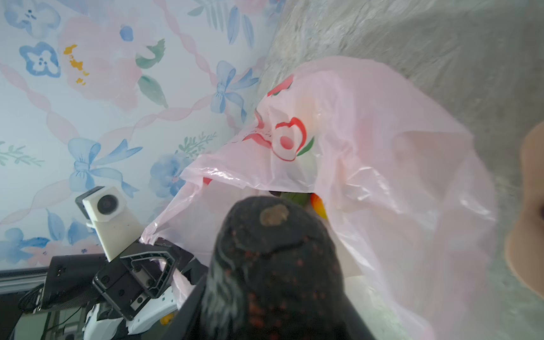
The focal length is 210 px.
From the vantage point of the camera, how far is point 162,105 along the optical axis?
0.575m

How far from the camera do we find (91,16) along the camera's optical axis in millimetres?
434

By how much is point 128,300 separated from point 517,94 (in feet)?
1.562

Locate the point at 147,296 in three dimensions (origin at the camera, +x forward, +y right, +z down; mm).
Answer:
(256, -150, 142)

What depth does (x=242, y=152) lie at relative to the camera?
0.264 metres

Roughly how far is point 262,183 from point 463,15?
0.329 metres

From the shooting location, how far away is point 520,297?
216 mm

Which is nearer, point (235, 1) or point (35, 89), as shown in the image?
point (35, 89)

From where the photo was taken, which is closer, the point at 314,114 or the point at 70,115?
the point at 314,114

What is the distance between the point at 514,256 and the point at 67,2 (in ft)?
2.441

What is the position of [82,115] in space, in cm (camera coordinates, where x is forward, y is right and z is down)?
(48.8, -44.3, -11.9)

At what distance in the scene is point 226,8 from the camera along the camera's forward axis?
57.5cm

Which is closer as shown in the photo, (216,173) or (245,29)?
(216,173)

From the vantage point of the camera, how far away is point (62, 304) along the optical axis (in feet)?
0.831

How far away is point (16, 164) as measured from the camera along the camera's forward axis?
45.8 centimetres

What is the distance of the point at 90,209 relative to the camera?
0.756 ft

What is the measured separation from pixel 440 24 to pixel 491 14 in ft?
0.167
